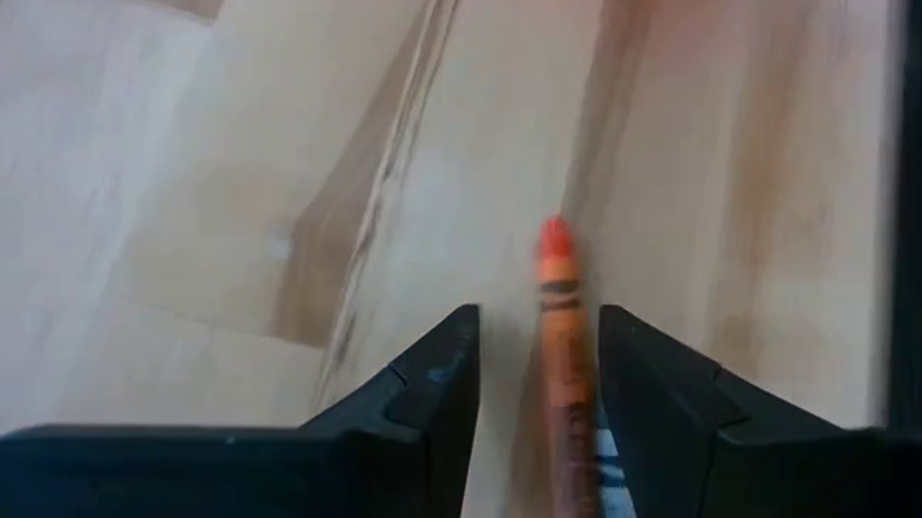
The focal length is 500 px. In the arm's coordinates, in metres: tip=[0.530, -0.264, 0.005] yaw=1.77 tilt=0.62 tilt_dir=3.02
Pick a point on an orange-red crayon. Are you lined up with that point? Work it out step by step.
Orange-red crayon: pixel (568, 381)
Going straight down, the gripper lands at: (539, 331)
Gap right in the picture ≈ 0.006 m
Gap up in the picture ≈ -0.011 m
Picture right, in the arm's axes = (cos(yaw), sin(yaw)) = (cos(1.77), sin(1.77)) = (-0.198, 0.980)
Picture up, in the arm's axes = (-sin(yaw), cos(yaw)) = (-0.980, -0.198)
Move = gap right · picture right + gap up · picture up = 0.006 · (-0.198, 0.980) + (-0.011) · (-0.980, -0.198) = (0.010, 0.008) m
New position = tip + move = (0.530, -0.264) + (0.010, 0.008) = (0.540, -0.256) m
Length of the move = √(0.010² + 0.008²) = 0.013 m
Lined up (within 0.02 m)? 0.013 < 0.02, so yes
